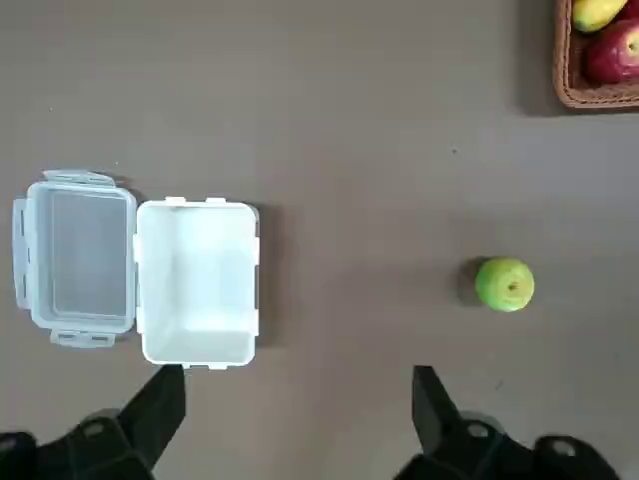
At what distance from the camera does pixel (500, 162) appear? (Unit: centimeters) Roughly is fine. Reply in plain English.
Its depth is about 59 centimeters.
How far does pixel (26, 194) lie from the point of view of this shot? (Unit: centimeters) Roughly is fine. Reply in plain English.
Its depth is about 57 centimeters.
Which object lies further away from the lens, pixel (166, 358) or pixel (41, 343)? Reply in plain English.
Farther: pixel (41, 343)
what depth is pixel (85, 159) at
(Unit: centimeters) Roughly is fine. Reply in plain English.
It's 57 centimeters away.
